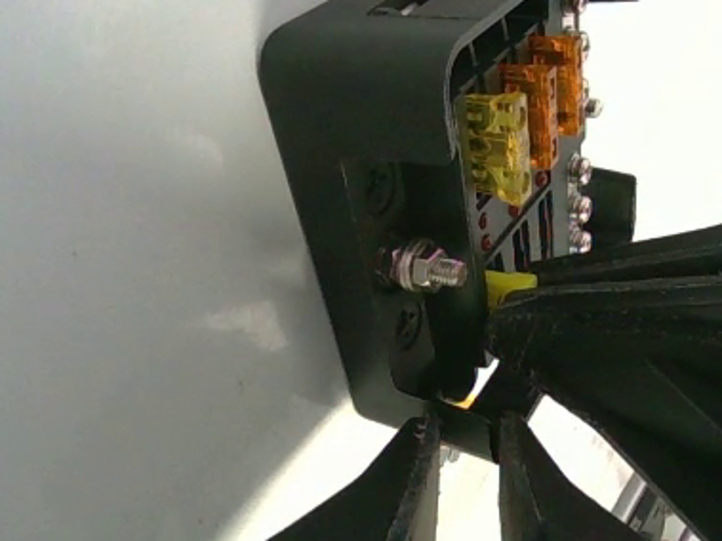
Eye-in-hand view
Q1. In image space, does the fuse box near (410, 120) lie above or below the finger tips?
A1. Above.

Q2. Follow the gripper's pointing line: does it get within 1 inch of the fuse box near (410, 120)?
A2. No.

